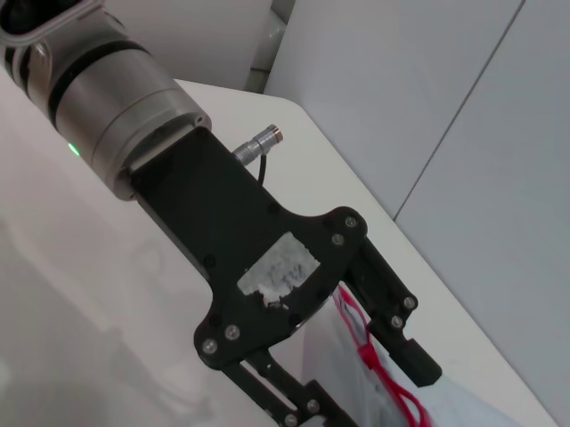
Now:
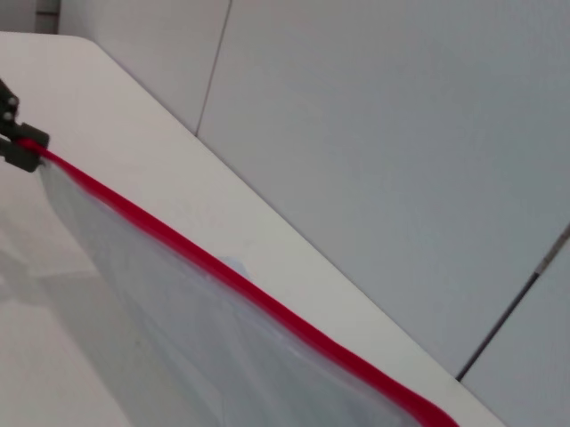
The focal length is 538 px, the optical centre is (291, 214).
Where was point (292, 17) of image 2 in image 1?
[540, 126]
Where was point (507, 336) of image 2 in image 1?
out of view
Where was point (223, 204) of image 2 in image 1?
[419, 304]
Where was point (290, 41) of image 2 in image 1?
[532, 150]
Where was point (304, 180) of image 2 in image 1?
[517, 299]
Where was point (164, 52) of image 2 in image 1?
[374, 130]
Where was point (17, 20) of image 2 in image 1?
[233, 73]
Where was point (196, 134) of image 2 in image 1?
[394, 219]
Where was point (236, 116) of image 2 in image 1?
[444, 211]
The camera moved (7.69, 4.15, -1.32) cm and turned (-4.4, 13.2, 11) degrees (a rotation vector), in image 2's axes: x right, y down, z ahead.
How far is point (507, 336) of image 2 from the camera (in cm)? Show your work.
Same point in image 1: out of view, so can't triangulate
Depth ~ 39.8 cm
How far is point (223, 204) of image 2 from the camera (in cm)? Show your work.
Same point in image 1: (419, 304)
Lens distortion: small
Without the rotation = (419, 304) rotated by (4.4, -13.2, -11) degrees = (303, 247)
Disparity in x = 303 - 223 = 80 px
Pixels from centre = 303 - 291 = 12 px
Depth = (focal length * move right - pixels from centre * move ahead) / disparity = (538 * 7.69 - 12 * (-1.32)) / 80 = (4137.22 - (-15.84)) / 80 = 4153.06 / 80 = 51.9 cm
